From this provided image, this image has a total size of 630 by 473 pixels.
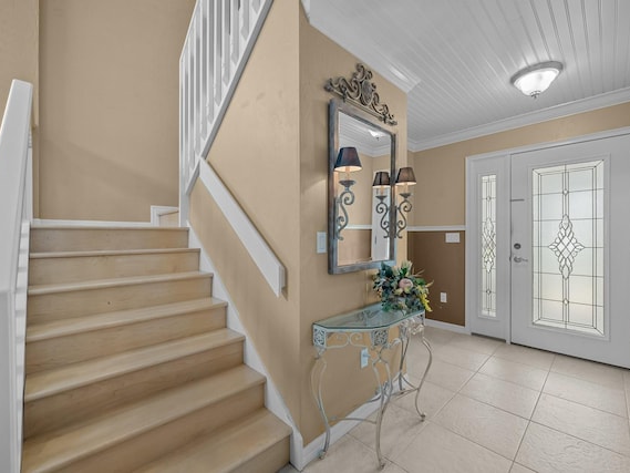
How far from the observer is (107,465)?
1.28 m

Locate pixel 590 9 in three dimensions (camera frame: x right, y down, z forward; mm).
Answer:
(1598, -1312, 1671)

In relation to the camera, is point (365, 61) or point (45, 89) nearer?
point (365, 61)

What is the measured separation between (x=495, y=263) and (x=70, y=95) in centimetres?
459

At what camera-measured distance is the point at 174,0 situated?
348cm

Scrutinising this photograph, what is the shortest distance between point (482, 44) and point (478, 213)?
1.97 meters

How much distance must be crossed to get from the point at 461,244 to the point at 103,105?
413 centimetres

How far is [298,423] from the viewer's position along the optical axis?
162 cm

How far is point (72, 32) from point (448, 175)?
416 centimetres

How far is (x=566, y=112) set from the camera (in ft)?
9.34

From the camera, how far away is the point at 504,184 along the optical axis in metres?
3.26

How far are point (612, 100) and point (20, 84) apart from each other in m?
4.19

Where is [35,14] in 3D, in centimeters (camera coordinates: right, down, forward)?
(-232, -185, 262)

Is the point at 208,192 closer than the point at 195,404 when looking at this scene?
No

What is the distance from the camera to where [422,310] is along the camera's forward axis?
1.90 m

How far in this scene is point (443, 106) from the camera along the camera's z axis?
2.97 metres

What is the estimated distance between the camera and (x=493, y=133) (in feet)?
11.0

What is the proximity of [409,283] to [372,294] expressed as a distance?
31 centimetres

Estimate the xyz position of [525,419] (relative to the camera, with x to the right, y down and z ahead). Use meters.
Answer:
(1.39, 1.20, 1.92)

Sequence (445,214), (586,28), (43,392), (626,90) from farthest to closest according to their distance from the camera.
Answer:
(445,214) → (626,90) → (586,28) → (43,392)

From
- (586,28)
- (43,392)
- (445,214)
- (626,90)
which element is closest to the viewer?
(43,392)

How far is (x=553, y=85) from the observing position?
2517 mm
